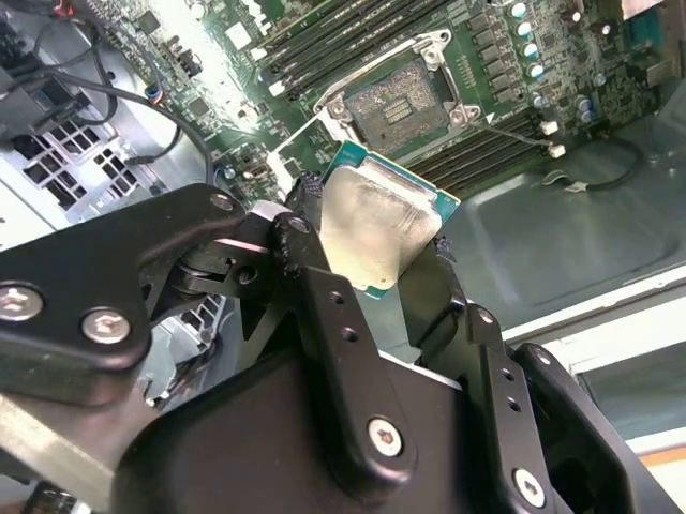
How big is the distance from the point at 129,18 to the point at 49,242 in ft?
0.87

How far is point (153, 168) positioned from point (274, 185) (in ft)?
0.33

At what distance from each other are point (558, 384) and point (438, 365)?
0.095 ft

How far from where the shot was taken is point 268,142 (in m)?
0.32

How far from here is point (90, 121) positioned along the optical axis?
31.7cm

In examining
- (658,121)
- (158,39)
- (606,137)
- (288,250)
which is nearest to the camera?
(288,250)

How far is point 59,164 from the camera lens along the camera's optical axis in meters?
0.28

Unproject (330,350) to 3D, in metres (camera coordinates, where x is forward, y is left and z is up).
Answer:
(0.073, 0.002, -0.016)

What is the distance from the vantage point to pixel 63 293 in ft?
0.20

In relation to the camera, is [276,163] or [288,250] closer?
[288,250]

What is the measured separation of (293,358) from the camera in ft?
0.25

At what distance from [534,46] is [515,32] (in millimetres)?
15

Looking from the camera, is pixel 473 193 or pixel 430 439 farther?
pixel 473 193

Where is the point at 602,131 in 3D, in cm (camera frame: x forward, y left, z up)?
(30.3, -18.9, 8.9)

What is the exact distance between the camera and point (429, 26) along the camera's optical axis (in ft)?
0.88

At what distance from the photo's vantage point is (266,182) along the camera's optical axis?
0.34 meters

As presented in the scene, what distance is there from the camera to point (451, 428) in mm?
80

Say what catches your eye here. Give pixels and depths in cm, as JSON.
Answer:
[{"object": "cpu", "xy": [377, 220], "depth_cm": 14.4}]
